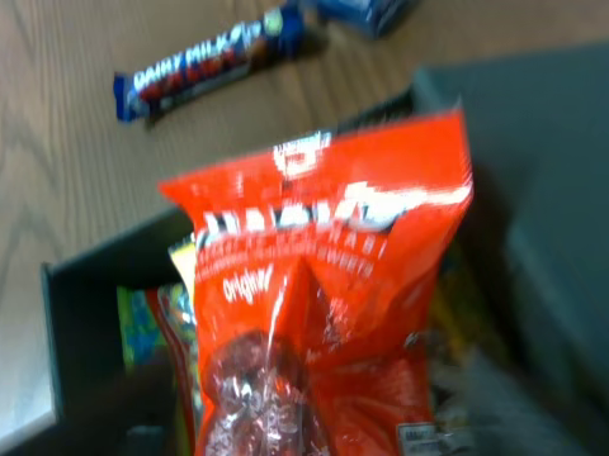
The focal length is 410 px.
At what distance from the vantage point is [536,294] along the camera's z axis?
12.2cm

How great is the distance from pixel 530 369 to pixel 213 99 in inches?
9.85

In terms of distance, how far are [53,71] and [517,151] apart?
383 mm

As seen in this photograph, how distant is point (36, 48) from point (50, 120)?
0.092 meters

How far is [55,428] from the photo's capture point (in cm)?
6.3

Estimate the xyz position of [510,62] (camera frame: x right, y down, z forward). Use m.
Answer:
(0.083, -0.066, 0.162)

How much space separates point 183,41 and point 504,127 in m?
0.264

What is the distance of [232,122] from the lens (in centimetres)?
28.0

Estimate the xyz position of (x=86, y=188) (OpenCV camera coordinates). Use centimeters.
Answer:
(-16.0, -2.9, 30.5)

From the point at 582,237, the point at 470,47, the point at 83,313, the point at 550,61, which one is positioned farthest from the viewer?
the point at 470,47

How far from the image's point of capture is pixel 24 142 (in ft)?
1.131

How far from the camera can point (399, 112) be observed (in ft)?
0.526

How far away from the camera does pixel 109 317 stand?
0.681ft

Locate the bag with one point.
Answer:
(317, 291)

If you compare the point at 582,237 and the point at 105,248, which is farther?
the point at 105,248

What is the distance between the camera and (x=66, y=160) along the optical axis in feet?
1.054

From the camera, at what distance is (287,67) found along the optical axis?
278 mm

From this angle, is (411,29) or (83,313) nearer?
(83,313)
